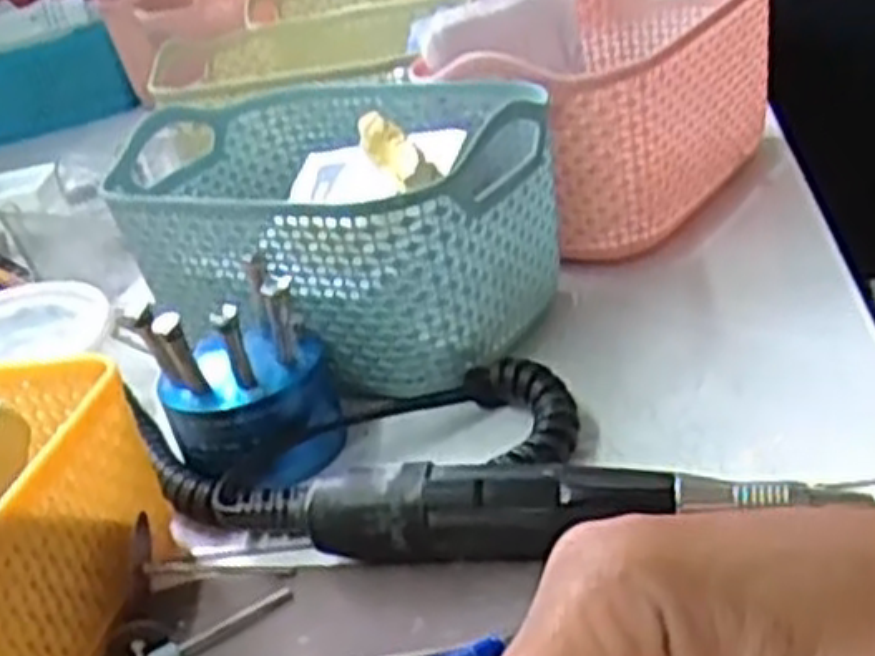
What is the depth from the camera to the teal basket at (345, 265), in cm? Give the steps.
Edge pixels: (111, 215), (559, 215)
True size across the line of sight ≈ 18.0 cm
Apparent size = 559 − 111 = 448 px
Focal length ≈ 1190 px
Distance = focal length × true size / apparent size = 1190 × 18.0 / 448 = 47.8 cm
